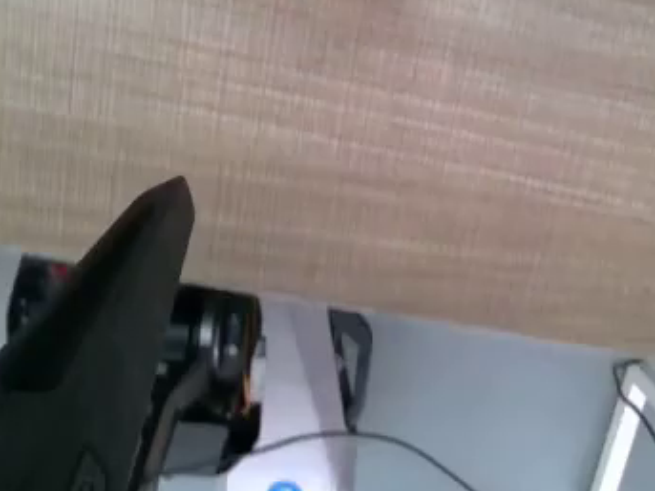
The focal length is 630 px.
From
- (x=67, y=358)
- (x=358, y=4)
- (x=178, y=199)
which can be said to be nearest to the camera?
(x=67, y=358)

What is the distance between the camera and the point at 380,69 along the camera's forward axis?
0.22 meters

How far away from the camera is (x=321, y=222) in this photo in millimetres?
230

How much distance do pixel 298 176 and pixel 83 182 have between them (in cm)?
7.6

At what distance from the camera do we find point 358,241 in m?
0.23

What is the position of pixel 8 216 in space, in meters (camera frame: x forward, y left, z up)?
(0.231, 0.112, 0.010)

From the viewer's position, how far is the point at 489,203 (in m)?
0.23

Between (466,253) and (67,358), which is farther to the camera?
(466,253)

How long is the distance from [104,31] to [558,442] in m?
1.11

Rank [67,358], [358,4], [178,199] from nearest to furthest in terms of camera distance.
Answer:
[67,358]
[178,199]
[358,4]

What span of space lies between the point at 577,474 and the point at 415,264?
1.08 m

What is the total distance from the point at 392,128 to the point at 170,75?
0.08 metres

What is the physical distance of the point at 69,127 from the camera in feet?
0.73

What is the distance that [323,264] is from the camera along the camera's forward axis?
234 mm

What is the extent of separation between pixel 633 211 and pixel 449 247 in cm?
7.2

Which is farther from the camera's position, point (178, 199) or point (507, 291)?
point (507, 291)

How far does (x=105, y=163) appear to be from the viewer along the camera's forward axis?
0.741 feet

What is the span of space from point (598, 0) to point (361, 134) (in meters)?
0.10

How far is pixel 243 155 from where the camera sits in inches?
8.84

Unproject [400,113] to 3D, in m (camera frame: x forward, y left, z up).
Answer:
(0.220, -0.026, 0.047)

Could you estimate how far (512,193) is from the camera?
22.6 centimetres

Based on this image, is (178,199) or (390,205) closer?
(178,199)

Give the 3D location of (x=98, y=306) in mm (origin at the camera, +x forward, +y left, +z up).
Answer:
(89, 31, -8)
